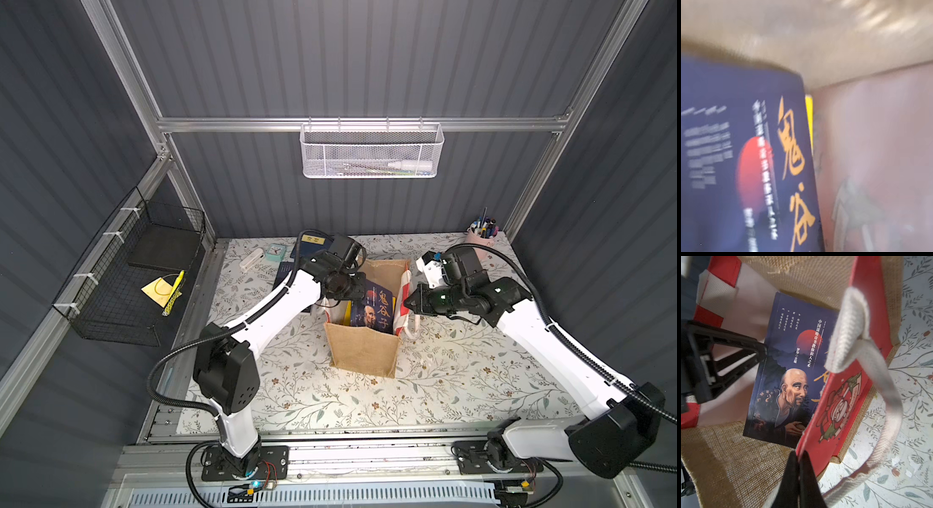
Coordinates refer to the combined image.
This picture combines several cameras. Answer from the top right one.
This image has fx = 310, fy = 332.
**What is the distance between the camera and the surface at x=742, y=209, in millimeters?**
120 mm.

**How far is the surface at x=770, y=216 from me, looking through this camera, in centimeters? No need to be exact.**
14 cm.

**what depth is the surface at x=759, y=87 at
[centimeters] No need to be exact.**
14 cm.

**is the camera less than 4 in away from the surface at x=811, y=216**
No.

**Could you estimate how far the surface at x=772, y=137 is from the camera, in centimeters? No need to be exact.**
15 cm.

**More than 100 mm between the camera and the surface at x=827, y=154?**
Yes.

